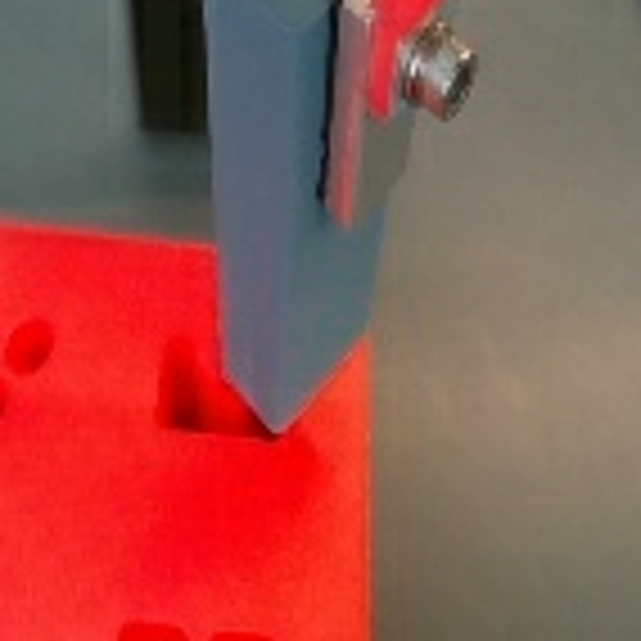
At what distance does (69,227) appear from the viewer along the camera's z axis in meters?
0.313

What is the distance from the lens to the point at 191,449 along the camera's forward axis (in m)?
0.219

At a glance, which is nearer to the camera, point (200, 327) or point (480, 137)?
point (200, 327)

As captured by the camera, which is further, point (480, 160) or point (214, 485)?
point (480, 160)

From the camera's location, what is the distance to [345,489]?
21.9cm

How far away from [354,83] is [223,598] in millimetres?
125

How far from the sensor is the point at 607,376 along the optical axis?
0.308 meters

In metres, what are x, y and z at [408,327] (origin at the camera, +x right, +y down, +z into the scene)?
(0.037, 0.002, 0.308)

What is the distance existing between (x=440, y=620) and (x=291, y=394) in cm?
10.7

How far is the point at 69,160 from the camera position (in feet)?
1.082

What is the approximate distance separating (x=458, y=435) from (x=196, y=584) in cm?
12.7

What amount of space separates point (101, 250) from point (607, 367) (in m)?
0.212

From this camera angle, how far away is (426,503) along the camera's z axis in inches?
10.80

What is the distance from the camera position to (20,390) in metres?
0.220

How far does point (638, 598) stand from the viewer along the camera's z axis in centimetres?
26.7

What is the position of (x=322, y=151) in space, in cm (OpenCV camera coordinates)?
(0.0, -2.5, 13.7)

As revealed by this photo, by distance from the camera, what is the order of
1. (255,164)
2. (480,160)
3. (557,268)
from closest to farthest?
(255,164)
(557,268)
(480,160)

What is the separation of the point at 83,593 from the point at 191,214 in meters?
0.158

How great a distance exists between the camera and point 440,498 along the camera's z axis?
10.86 inches

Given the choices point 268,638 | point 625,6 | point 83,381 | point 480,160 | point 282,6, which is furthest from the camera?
point 625,6

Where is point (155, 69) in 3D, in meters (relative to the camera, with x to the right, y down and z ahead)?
(-0.076, -0.087, 0.319)

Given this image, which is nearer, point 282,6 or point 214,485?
point 282,6

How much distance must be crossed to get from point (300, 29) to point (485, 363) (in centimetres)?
21.1
